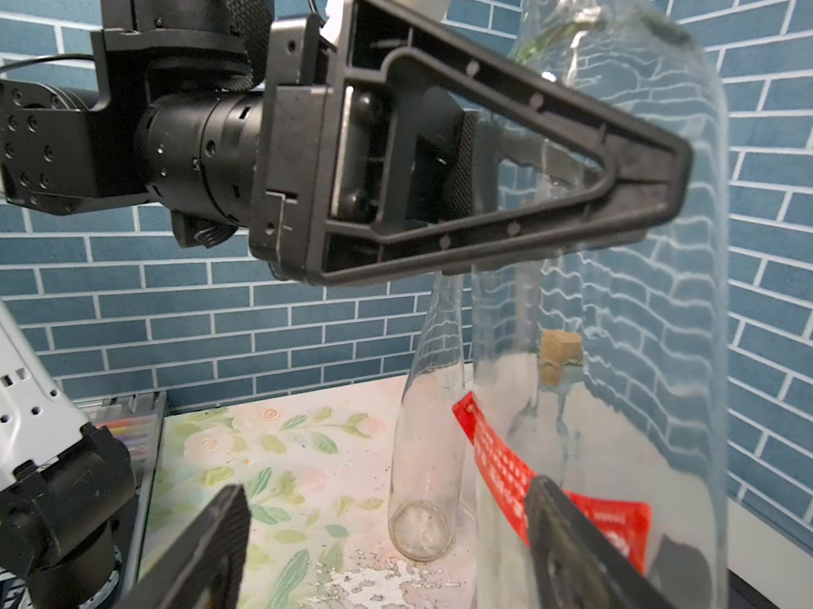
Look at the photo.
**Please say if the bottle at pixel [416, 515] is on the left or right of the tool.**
right

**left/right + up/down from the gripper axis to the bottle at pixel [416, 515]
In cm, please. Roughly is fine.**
4 cm to the right, 33 cm down

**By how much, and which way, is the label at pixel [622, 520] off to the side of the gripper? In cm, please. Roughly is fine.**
6 cm to the right

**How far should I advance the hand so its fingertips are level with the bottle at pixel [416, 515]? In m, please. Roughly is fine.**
0.21 m

